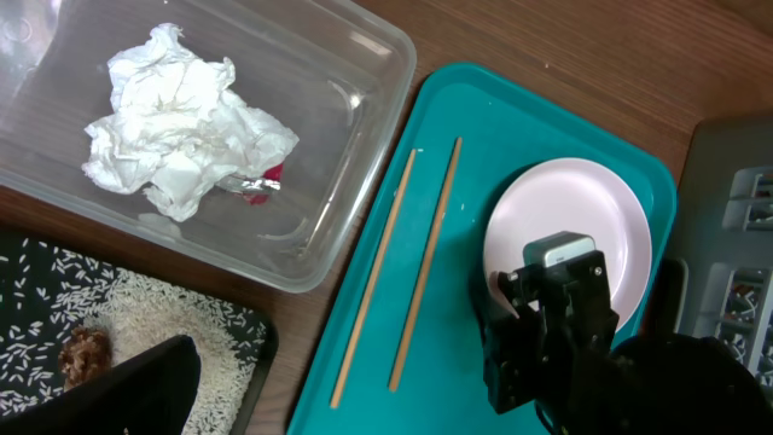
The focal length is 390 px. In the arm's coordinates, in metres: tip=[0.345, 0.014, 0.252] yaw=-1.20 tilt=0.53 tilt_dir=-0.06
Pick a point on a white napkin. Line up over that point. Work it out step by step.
White napkin: pixel (184, 137)
Going straight down, the gripper lands at: (325, 273)
Error right in the image ≈ -0.096 m
Error up in the image ≈ 0.094 m
Image right, in the arm's axes = (cos(yaw), sin(yaw)) = (cos(-1.20), sin(-1.20)) = (0.362, -0.932)
Image up, in the arm's axes = (-sin(yaw), cos(yaw)) = (0.932, 0.362)
Move = error right * image right + error up * image up = -0.096 * (0.362, -0.932) + 0.094 * (0.932, 0.362) = (0.053, 0.123) m
Target = tip + move = (0.345, 0.014) + (0.053, 0.123) = (0.398, 0.137) m
Length of the move = sqrt(0.053^2 + 0.123^2) = 0.134 m
Lined up to begin with (within 0.02 m)? 0.134 >= 0.02, so no
